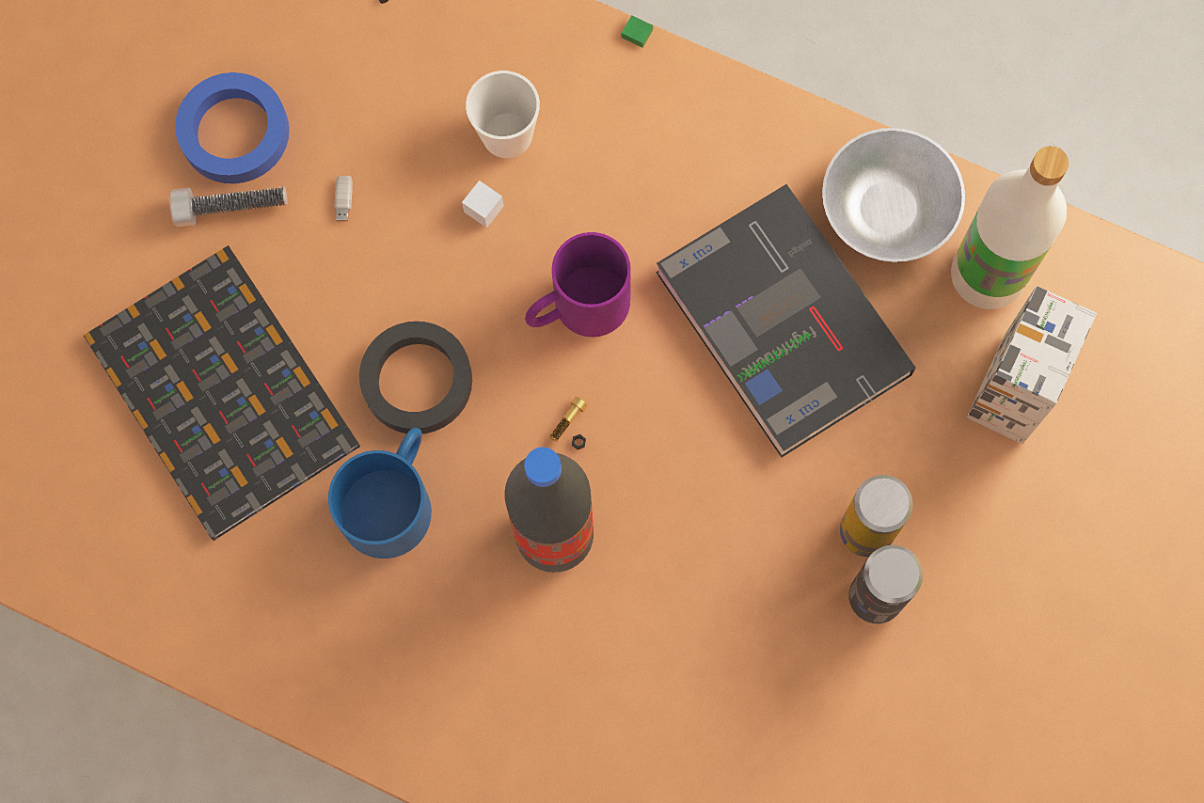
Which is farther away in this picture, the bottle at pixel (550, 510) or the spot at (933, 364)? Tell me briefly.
It's the spot at (933, 364).
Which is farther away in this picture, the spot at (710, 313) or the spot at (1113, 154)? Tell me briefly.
It's the spot at (1113, 154).
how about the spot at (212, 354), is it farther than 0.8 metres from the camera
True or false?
True.
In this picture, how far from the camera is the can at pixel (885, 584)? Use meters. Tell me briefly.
Around 1.79 metres.
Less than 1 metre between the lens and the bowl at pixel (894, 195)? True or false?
False.
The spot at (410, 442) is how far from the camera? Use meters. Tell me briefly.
I'd estimate 1.89 metres.
